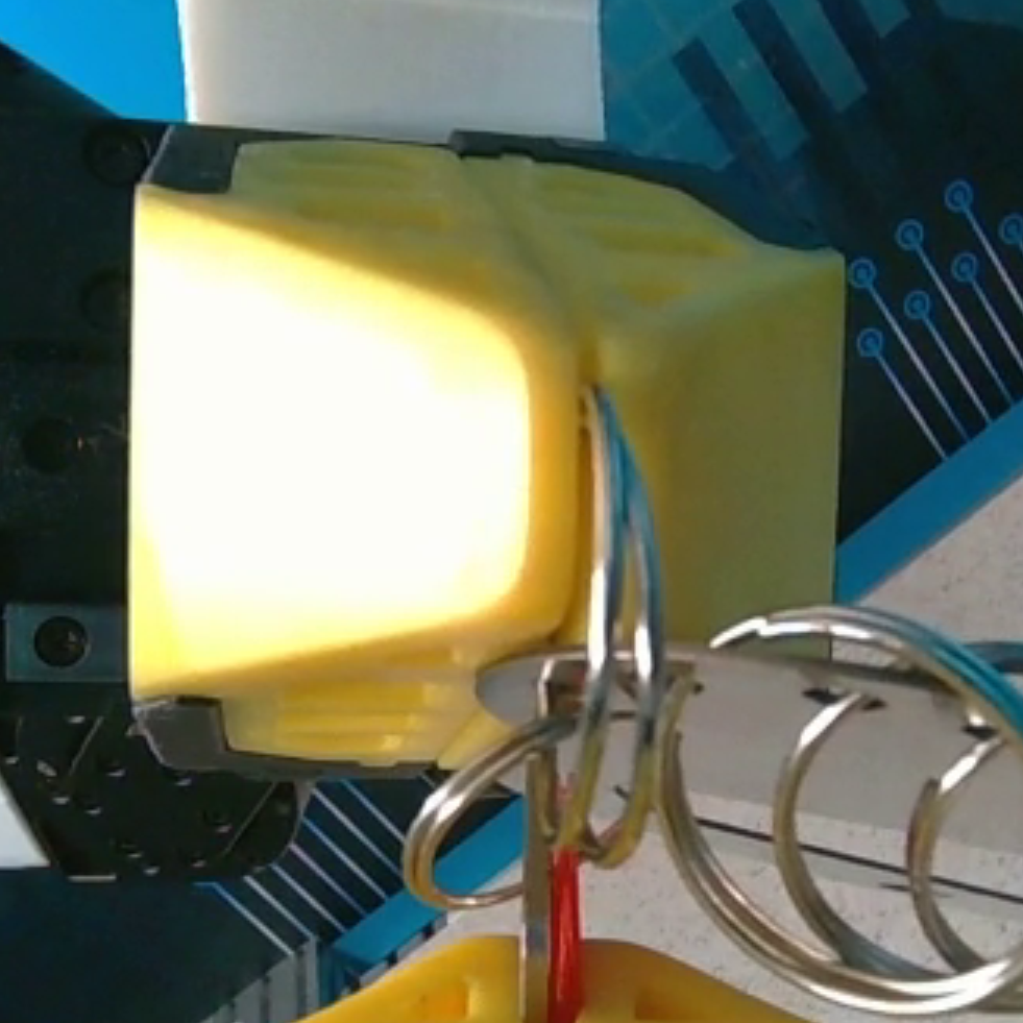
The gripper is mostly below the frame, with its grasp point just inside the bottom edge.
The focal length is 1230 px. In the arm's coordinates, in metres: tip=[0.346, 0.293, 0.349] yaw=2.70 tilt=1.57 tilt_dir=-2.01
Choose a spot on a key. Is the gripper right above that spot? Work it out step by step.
Key: at (561, 936)
Going straight down, the gripper lands at: (557, 1011)
Gap right in the picture ~ 0.006 m
Gap up in the picture ~ -0.004 m
Picture right, in the arm's axes = (cos(yaw), sin(yaw)) = (cos(2.70), sin(2.70)) = (-0.904, 0.427)
Picture up, in the arm's axes = (-sin(yaw), cos(yaw)) = (-0.427, -0.904)
Move = gap right * picture right + gap up * picture up = 0.006 * (-0.904, 0.427) + (-0.004) * (-0.427, -0.904) = (-0.004, 0.006) m
Target = tip + move = (0.346, 0.293) + (-0.004, 0.006) = (0.342, 0.299) m
Length of the move = sqrt((-0.004)**2 + 0.006**2) = 0.007 m
Lined up (within 0.02 m)? 0.007 < 0.02, so yes
